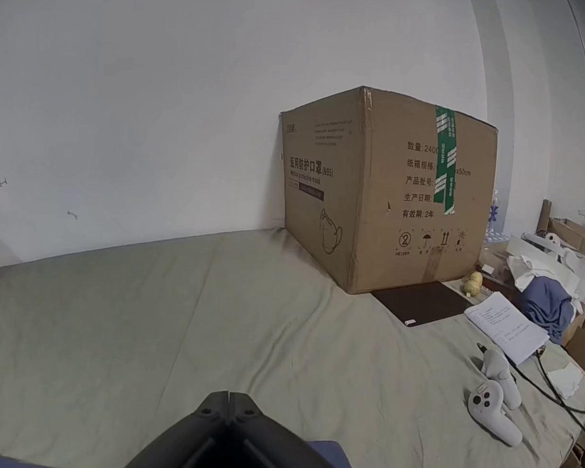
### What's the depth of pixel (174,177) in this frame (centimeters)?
The camera is 102.8 centimeters from pixel (174,177).

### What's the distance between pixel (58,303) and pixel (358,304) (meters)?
approx 0.809 meters

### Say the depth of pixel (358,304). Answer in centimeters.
Approximately 64.4 centimeters.

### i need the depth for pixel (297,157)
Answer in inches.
39.1 inches from the camera.

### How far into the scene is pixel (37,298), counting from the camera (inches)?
21.8 inches or so.

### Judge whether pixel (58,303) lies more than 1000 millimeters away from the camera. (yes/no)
No

